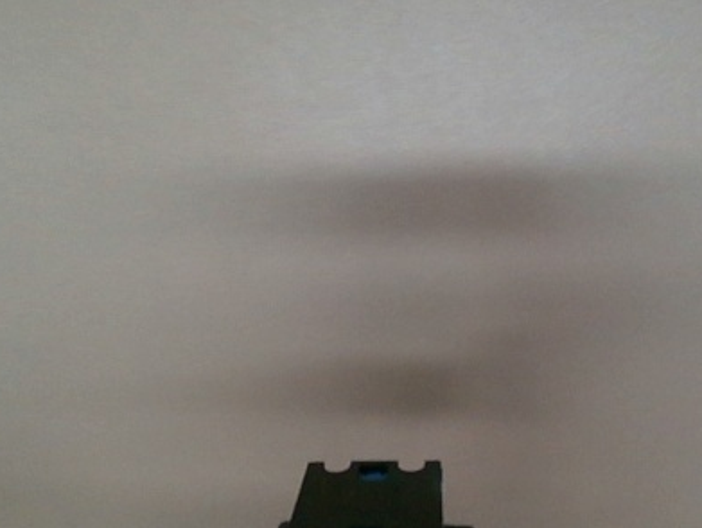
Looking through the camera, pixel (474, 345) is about 329 millimeters away.
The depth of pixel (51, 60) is 336 millimeters.
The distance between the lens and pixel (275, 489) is 359 millimeters.
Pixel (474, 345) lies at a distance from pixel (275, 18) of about 173 millimeters.
